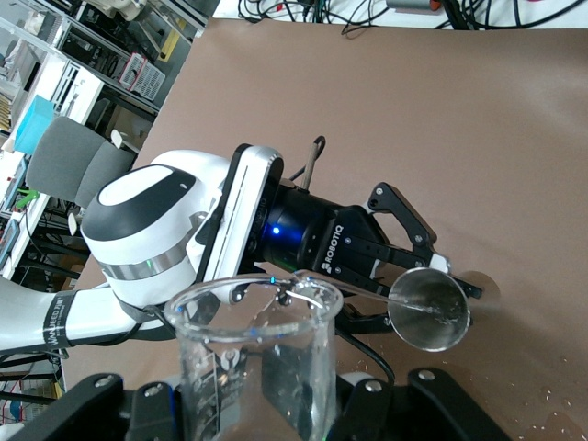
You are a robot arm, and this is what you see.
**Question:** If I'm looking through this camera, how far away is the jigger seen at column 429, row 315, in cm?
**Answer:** 24.3cm

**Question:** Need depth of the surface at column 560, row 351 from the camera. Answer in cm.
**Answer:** 34.5cm

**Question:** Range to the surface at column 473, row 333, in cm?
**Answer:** 39.8cm

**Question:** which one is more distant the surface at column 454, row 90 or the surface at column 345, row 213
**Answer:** The surface at column 454, row 90

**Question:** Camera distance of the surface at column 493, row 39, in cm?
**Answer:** 47.5cm

